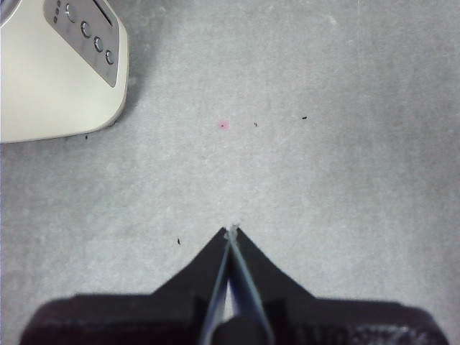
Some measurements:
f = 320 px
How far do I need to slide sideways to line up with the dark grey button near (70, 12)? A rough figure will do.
left: 13 cm
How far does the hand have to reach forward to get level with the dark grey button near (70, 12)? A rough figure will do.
18 cm
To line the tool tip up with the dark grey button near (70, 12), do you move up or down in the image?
up
